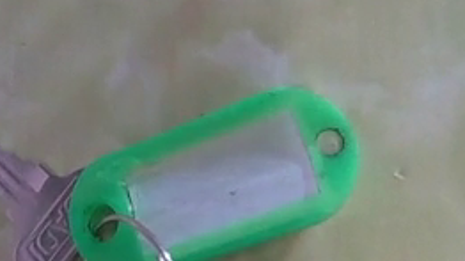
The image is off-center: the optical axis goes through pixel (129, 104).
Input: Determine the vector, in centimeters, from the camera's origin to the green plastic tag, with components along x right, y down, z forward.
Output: (2.1, 1.0, 11.1)
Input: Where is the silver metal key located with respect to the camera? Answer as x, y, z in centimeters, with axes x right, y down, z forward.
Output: (-1.8, 1.6, 13.0)
